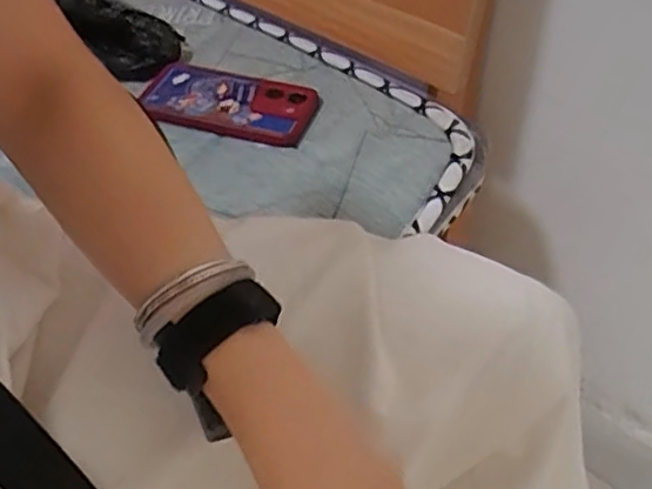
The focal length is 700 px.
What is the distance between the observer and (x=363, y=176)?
599mm

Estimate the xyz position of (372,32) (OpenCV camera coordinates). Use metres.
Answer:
(0.045, -0.203, 0.664)

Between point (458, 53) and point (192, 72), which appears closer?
point (458, 53)

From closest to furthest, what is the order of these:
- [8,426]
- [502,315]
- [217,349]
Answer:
[217,349]
[8,426]
[502,315]

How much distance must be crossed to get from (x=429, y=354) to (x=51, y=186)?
23.1 centimetres

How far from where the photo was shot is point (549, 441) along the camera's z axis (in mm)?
468

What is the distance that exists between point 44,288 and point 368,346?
18.4 cm

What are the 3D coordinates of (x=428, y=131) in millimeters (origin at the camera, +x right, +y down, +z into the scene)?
(93, -103, 632)

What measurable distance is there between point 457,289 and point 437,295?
0.62 inches

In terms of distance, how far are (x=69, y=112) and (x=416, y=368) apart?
23.7 cm

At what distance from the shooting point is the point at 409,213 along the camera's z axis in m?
0.58

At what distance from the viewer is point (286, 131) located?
24.74 inches

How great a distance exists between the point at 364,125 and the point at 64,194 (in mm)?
362

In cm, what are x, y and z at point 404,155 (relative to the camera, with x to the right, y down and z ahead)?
(6.9, -7.8, 61.3)

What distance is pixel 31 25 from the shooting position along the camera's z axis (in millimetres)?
303

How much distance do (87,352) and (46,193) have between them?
0.10m

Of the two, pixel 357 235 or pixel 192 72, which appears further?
pixel 192 72

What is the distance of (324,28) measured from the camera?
701 mm

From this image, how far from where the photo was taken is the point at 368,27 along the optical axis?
2.183 feet

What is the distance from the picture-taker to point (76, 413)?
38.1 centimetres

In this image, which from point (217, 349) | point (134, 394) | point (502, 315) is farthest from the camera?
point (502, 315)

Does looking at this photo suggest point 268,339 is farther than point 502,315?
No

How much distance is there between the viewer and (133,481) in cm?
38.3
